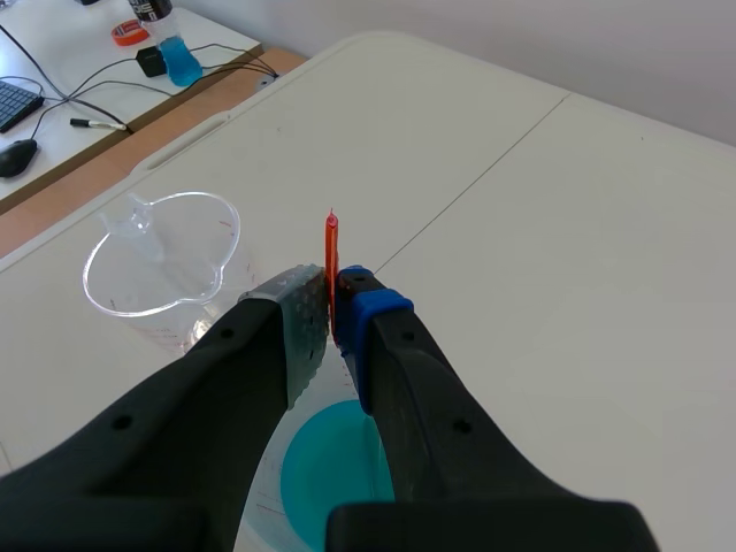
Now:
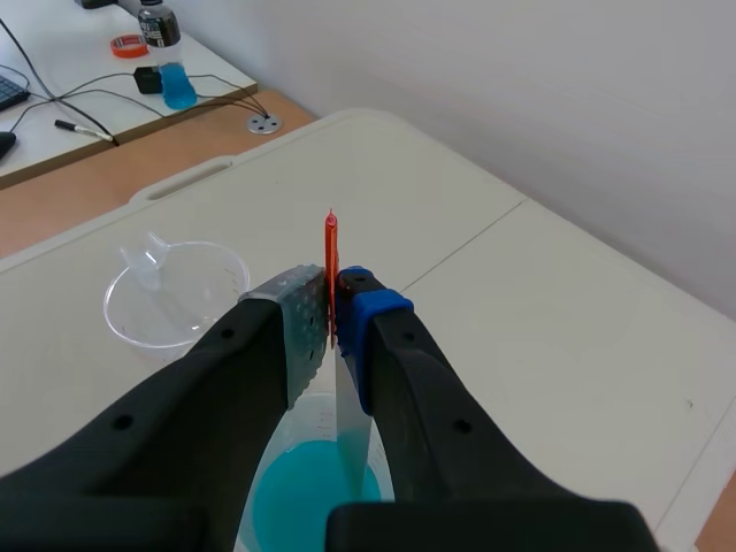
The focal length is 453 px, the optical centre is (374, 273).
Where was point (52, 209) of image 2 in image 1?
[78, 207]
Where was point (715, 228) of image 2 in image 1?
out of view
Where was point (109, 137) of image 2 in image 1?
[123, 126]
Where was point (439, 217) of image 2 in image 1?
[467, 133]
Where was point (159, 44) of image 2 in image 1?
[151, 17]
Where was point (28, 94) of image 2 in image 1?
[42, 99]
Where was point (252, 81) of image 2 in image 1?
[256, 42]
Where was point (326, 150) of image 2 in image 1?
[329, 83]
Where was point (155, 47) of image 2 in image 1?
[149, 22]
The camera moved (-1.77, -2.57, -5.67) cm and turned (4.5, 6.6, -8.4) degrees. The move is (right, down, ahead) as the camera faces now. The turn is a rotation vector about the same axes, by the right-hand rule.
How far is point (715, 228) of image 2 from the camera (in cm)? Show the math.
In image 1: out of view, so can't triangulate
Estimated depth ≈ 51.7 cm
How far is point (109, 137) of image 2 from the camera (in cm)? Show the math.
In image 1: (123, 126)
Lens distortion: small
Without the rotation = (123, 126) rotated by (-4.5, -6.6, 8.4) degrees = (81, 115)
Disparity in x = 81 - 109 = -28 px
Pixels from centre = 81 - 374 = -293 px
Depth = (focal length · move right - pixels from centre · move ahead) / disparity = (453 · (-1.77) - (-293) · (-5.67)) / (-28) = (-801.81 - 1661.31) / (-28) = -2463.12 / (-28) = 88.0 cm
